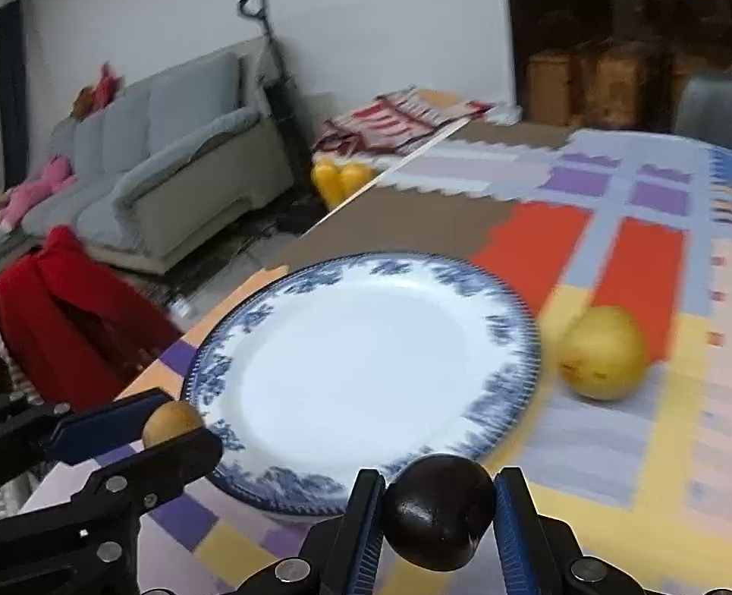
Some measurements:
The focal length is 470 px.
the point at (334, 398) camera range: 258 mm
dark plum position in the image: (440, 511)
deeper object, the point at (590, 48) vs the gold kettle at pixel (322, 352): not in view
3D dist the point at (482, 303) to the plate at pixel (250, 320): 159 mm
